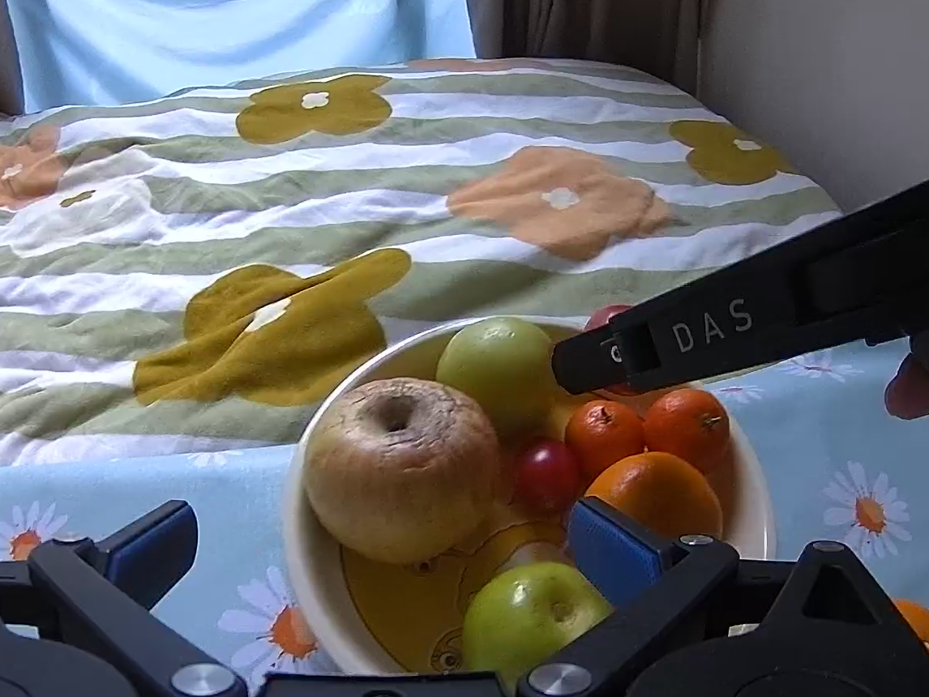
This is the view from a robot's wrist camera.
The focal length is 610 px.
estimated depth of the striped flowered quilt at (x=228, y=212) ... 31 inches
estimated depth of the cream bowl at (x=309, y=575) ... 8 inches
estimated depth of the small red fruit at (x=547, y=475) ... 9 inches
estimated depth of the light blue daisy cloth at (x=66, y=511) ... 11 inches
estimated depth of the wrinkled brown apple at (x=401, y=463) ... 8 inches
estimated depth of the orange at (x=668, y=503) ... 8 inches
